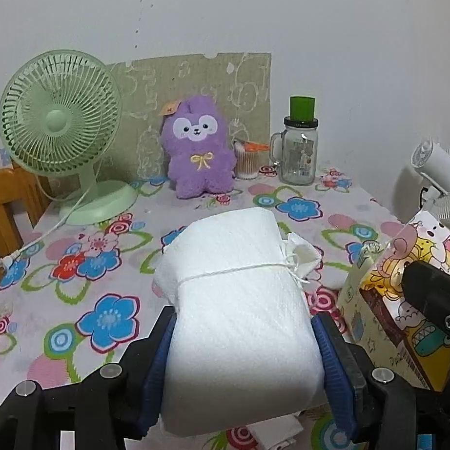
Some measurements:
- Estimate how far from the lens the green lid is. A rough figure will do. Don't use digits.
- Fifty-five centimetres.
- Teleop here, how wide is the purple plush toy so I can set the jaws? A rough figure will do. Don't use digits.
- Twelve centimetres.
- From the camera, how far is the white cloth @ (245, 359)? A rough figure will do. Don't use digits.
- Nine centimetres.
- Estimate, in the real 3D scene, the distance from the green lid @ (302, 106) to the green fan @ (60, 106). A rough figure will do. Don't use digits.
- Forty-four centimetres.
